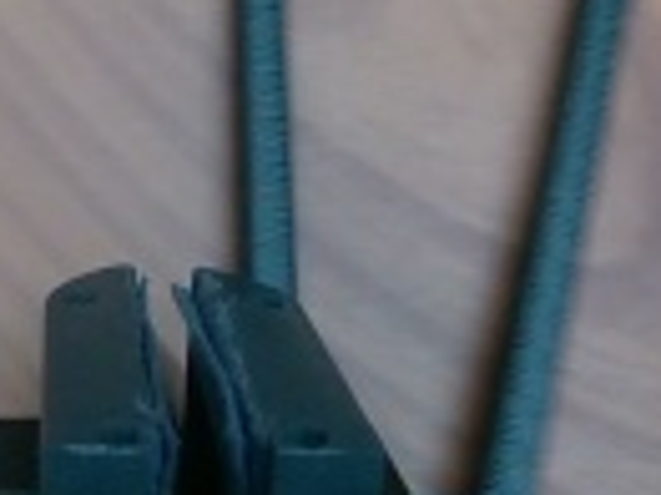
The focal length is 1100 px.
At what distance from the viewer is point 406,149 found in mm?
126

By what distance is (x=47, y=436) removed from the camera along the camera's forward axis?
7.3 cm

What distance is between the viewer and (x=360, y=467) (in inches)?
2.97

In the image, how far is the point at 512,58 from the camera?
0.434 feet

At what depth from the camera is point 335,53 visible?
0.415 feet

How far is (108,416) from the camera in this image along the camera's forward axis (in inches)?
2.97

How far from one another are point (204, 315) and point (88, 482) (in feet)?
0.073

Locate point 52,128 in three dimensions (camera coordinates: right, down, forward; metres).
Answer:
(-0.030, -0.013, 0.116)

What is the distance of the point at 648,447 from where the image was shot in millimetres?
126

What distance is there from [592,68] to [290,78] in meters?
0.034

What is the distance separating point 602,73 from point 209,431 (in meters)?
0.071

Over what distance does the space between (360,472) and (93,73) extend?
0.061 metres

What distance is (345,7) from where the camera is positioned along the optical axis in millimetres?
128

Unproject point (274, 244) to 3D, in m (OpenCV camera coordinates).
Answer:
(-0.006, 0.000, 0.118)

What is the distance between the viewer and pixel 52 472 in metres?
0.072

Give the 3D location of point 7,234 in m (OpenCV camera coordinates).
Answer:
(-0.034, -0.001, 0.112)
